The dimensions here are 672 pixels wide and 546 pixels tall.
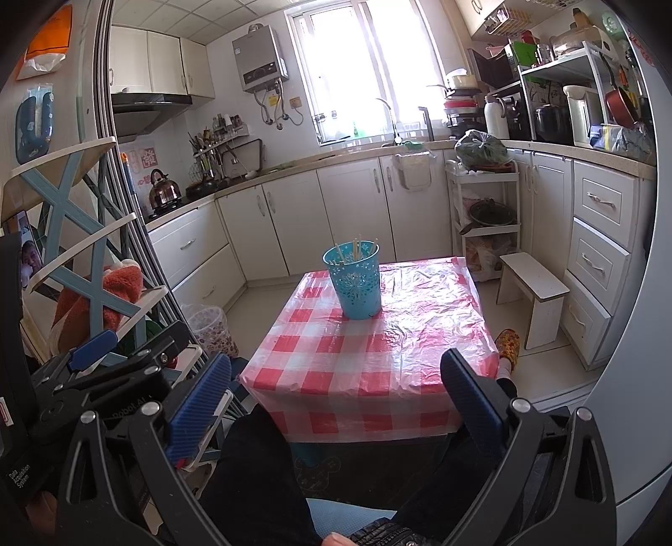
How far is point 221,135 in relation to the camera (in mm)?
1759

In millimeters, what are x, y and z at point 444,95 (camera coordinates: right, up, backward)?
(836, 1433, -1485)

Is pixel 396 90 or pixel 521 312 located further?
pixel 396 90

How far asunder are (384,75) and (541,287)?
5.988 feet

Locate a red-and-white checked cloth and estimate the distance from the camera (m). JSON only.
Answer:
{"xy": [378, 349], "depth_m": 0.518}

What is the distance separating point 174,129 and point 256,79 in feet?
2.98

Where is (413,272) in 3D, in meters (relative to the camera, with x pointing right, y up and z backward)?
(0.233, 0.026, -0.758)

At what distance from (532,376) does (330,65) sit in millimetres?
2374

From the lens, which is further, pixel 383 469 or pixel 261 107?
pixel 261 107

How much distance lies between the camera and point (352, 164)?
1.37 metres

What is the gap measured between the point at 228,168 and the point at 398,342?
2.04m

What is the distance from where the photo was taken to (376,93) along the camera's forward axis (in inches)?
62.96

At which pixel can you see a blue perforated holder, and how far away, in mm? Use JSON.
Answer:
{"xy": [357, 280], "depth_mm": 564}

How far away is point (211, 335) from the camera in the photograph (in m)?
1.11

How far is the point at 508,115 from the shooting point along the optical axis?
3.353ft

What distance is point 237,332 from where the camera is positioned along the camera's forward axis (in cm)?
147.6

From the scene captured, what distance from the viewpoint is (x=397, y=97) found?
5.190 feet

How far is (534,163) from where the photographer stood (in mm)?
833

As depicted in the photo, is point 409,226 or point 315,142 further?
point 315,142
